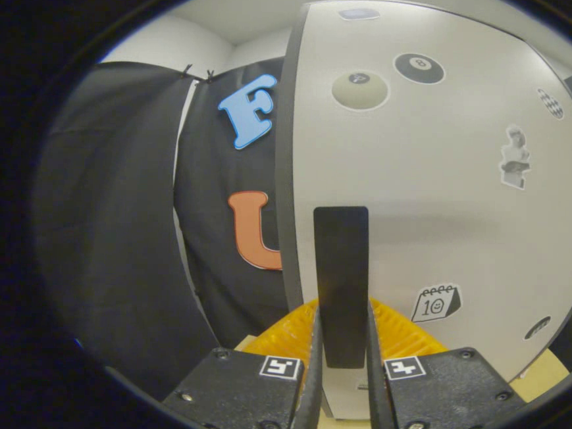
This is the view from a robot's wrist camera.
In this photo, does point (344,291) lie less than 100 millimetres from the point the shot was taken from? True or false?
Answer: false
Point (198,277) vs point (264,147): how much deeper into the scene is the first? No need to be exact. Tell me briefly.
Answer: Close to 136 millimetres.
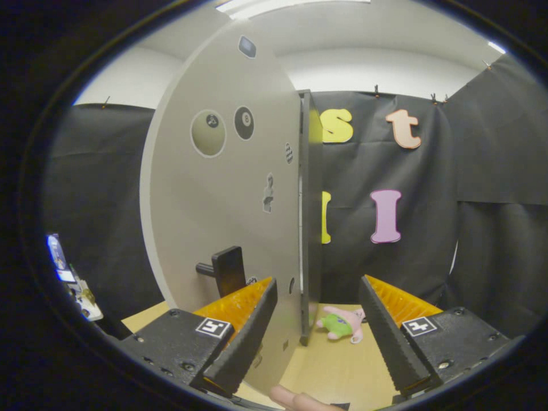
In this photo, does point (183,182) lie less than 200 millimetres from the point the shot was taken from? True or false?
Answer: true
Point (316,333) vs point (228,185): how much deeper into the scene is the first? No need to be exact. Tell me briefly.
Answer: Close to 372 millimetres.
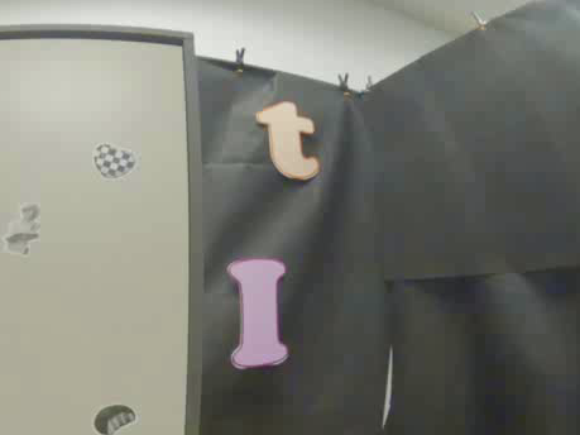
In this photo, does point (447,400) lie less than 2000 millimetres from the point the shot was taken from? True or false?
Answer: true
